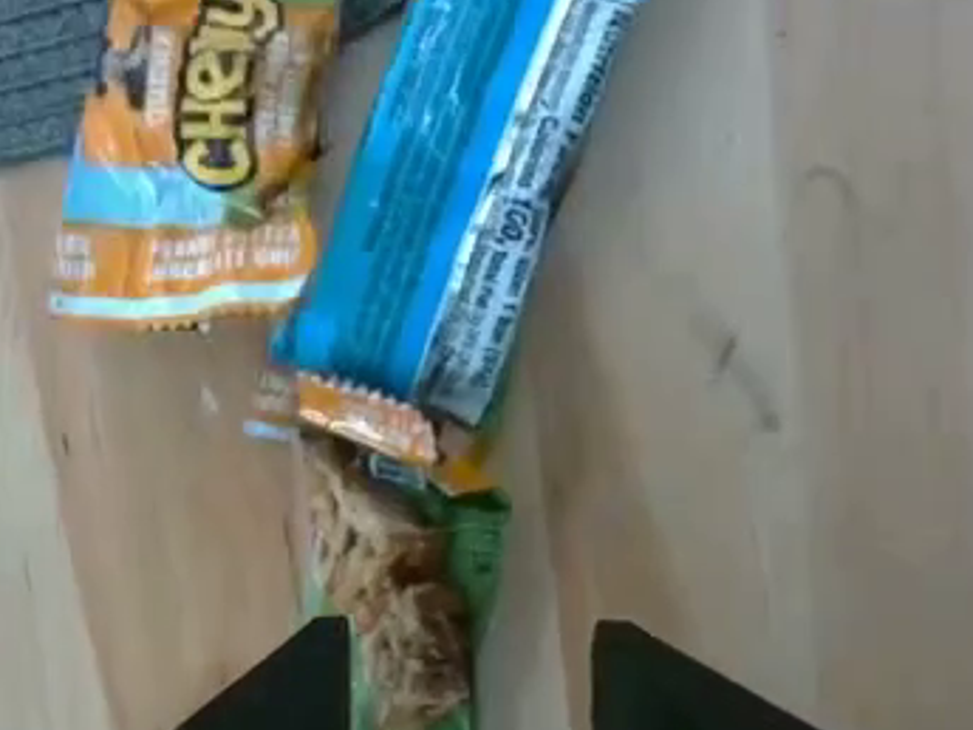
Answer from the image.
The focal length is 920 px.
To set a block down between the orange-tan bar at <182, 137> and the blue bar at <448, 190> in the image, which side of the blue bar at <448, 190> should it go on, left or right?
=> left
If this photo were rotated a full 360 degrees, would the green-and-tan bar at <400, 660> end up to the right or left of the orange-tan bar at <182, 137>?
=> right
If you swept your eyes down from the top edge of the picture, which of the green-and-tan bar at <400, 660> or the blue bar at <448, 190> would you come to first?
=> the blue bar
